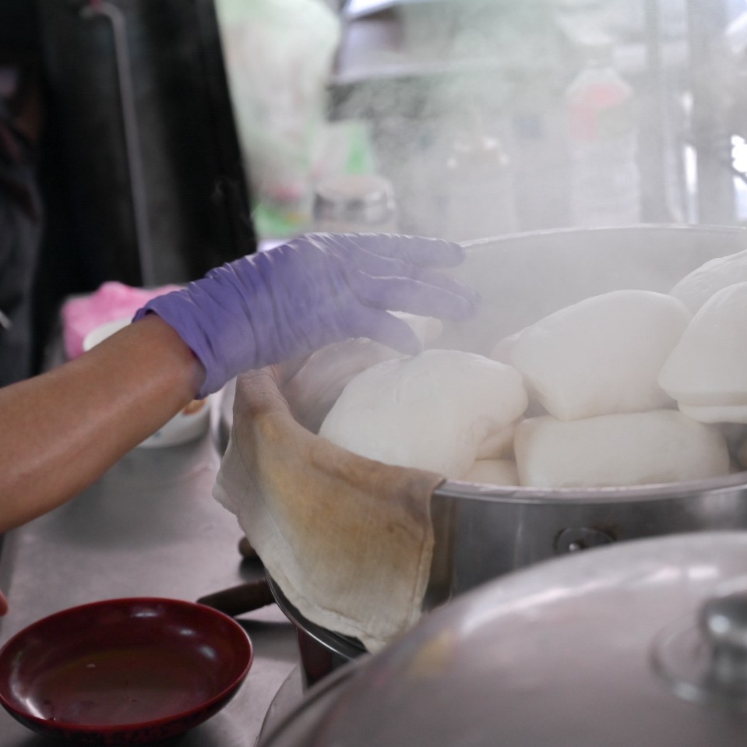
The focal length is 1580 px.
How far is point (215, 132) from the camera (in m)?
2.259
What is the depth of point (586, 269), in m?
1.081
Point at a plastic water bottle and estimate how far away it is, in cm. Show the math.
Location: (603, 145)
Edges: (598, 43), (606, 225)
Size in the image = √((606 - 598)² + (225 - 43)²) = 182 px
True size ≈ 21.7 cm
Distance from the camera = focal length · true size / size in the image = 1580 · 21.7 / 182 = 188.4 cm
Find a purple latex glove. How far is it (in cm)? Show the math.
Location: (313, 301)
Edges: (133, 320), (461, 259)
Size in the image = √((461 - 133)² + (320 - 259)²) = 334 px
True size ≈ 20.7 cm
Distance from the camera = focal length · true size / size in the image = 1580 · 20.7 / 334 = 97.9 cm
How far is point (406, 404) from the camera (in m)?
0.894
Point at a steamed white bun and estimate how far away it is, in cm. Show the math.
Location: (618, 451)
Edges: (518, 453), (727, 449)
Size in the image = √((727 - 518)² + (453 - 449)²) = 209 px
True size ≈ 11.6 cm
Distance from the camera = focal length · true size / size in the image = 1580 · 11.6 / 209 = 87.7 cm
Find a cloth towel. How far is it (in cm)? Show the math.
Location: (328, 516)
Edges: (237, 379), (410, 627)
Size in the image = √((410 - 237)² + (627 - 379)²) = 302 px
True size ≈ 15.6 cm
Distance from the camera = focal length · true size / size in the image = 1580 · 15.6 / 302 = 81.6 cm
